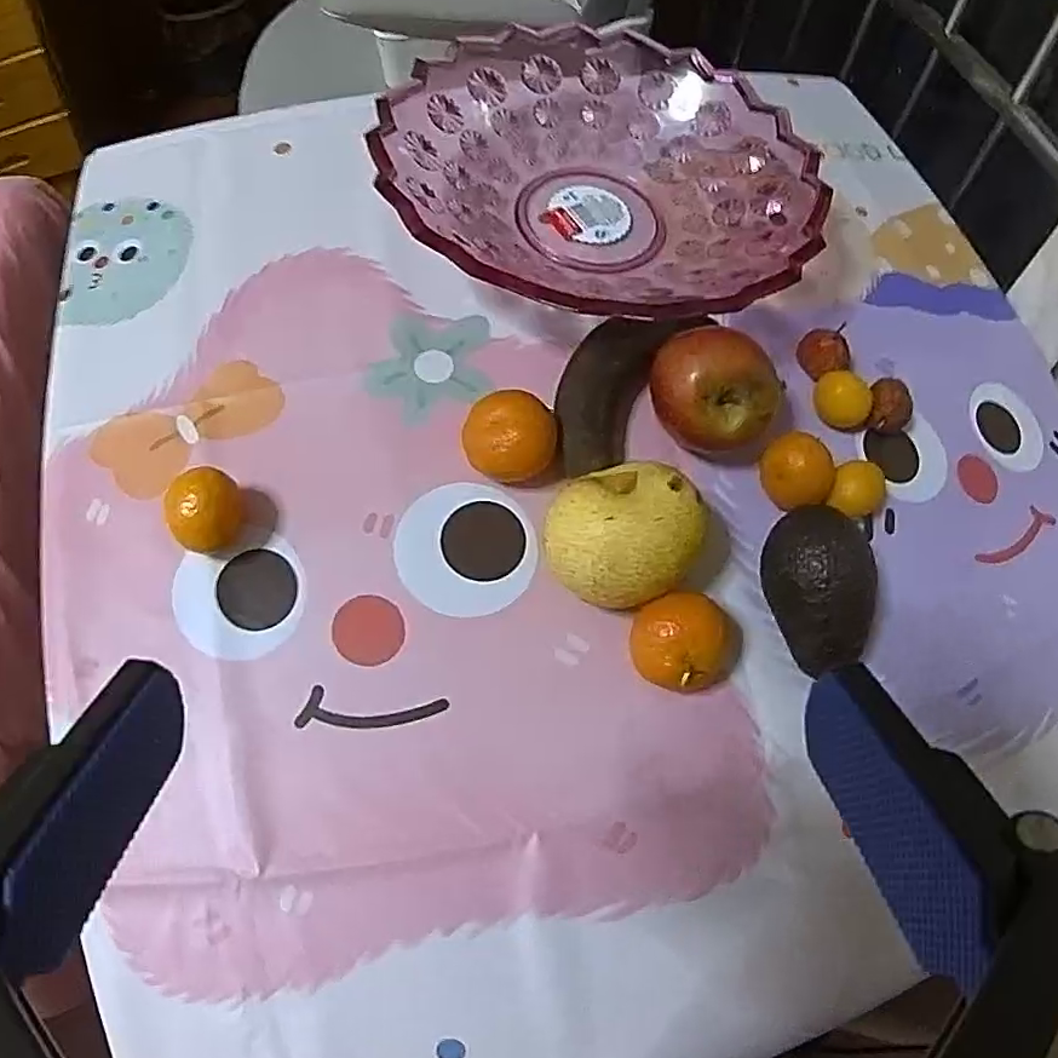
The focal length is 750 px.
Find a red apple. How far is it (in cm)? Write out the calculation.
Pixel: (713, 387)
Edge pixels: (665, 341), (763, 438)
Apparent span = sqrt((763 - 665)**2 + (438 - 341)**2) = 138 px
True span ~ 6.9 cm
Distance = focal length * true span / apparent span = 750 * 6.9 / 138 = 37.5 cm
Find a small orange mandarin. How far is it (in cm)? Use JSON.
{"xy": [682, 639], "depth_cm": 30.6}
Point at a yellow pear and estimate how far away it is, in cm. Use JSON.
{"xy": [622, 535], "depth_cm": 30.3}
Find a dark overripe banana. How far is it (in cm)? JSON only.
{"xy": [601, 394], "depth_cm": 37.4}
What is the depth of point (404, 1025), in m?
0.253
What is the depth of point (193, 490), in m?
0.328
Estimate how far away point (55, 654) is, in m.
0.321
